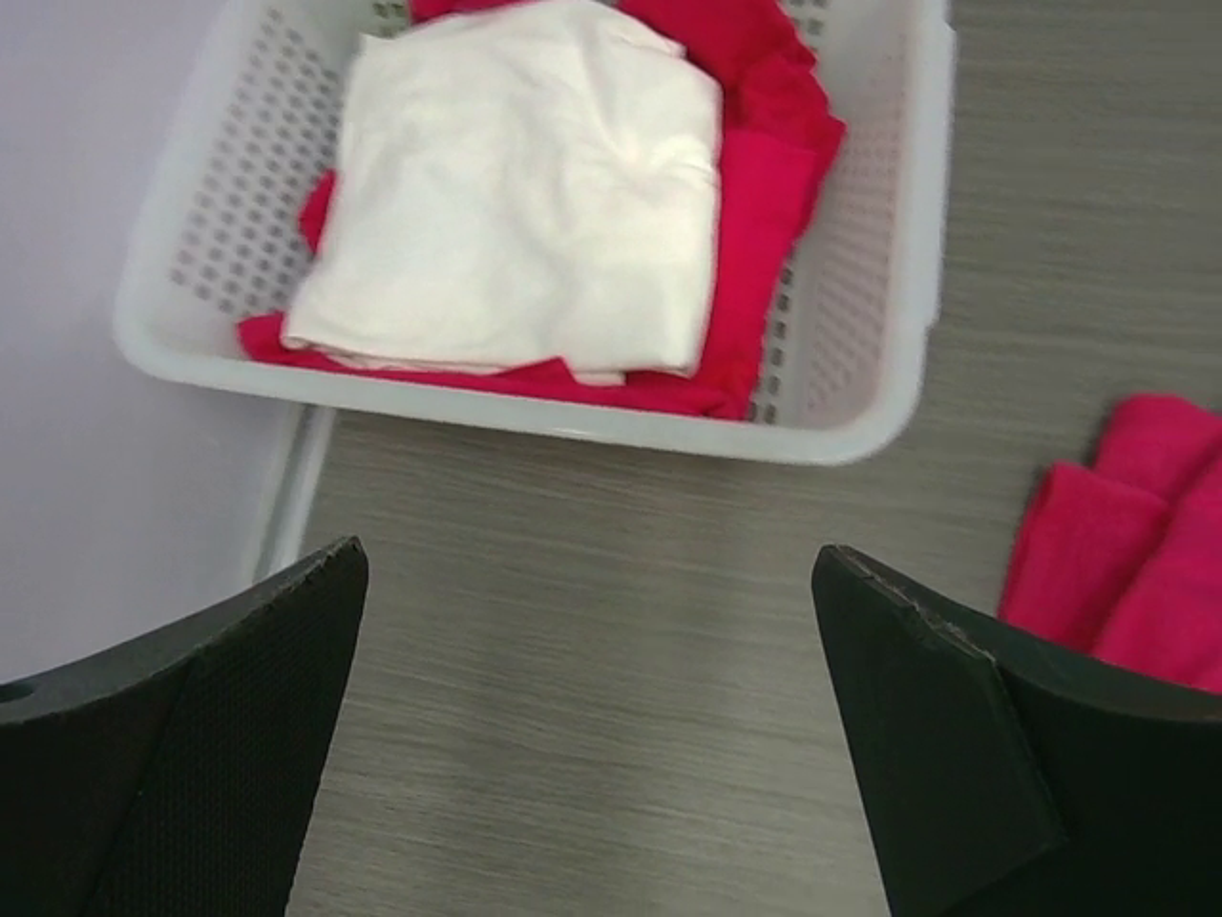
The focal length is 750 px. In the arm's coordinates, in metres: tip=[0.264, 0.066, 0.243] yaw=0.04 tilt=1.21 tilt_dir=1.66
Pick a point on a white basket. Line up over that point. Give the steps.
White basket: pixel (218, 256)
Where the gripper would land: (661, 649)
Gap right in the picture ≈ -0.212 m
Gap up in the picture ≈ 0.187 m
Picture right, in the arm's axes = (cos(yaw), sin(yaw)) = (cos(0.04), sin(0.04)) = (0.999, 0.040)
Picture up, in the arm's axes = (-sin(yaw), cos(yaw)) = (-0.040, 0.999)
Move = gap right * picture right + gap up * picture up = -0.212 * (0.999, 0.040) + 0.187 * (-0.040, 0.999) = (-0.219, 0.178) m
Target = tip + move = (0.264, 0.066) + (-0.219, 0.178) = (0.045, 0.244) m
Length of the move = sqrt((-0.219)^2 + 0.178^2) = 0.282 m
Lined up to begin with (within 0.02 m)? 0.282 >= 0.02, so no
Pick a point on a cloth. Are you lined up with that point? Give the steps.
Cloth: pixel (783, 134)
Where the gripper would land: (661, 649)
Gap right in the picture ≈ 0.071 m
Gap up in the picture ≈ 0.243 m
Picture right, in the arm's axes = (cos(yaw), sin(yaw)) = (cos(0.04), sin(0.04)) = (0.999, 0.040)
Picture up, in the arm's axes = (-sin(yaw), cos(yaw)) = (-0.040, 0.999)
Move = gap right * picture right + gap up * picture up = 0.071 * (0.999, 0.040) + 0.243 * (-0.040, 0.999) = (0.061, 0.246) m
Target = tip + move = (0.264, 0.066) + (0.061, 0.246) = (0.325, 0.312) m
Length of the move = sqrt(0.061^2 + 0.246^2) = 0.253 m
Lined up (within 0.02 m)? 0.253 >= 0.02, so no
